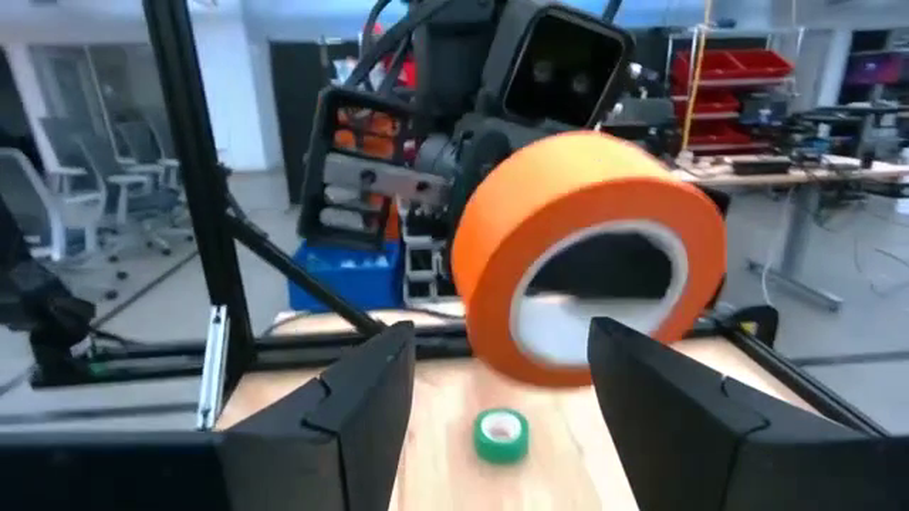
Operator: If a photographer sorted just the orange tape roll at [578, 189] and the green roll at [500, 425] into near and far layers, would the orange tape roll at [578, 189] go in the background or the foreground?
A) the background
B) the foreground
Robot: B
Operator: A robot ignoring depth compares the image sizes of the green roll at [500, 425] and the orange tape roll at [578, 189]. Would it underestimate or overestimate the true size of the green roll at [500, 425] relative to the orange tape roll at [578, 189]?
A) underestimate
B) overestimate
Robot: A
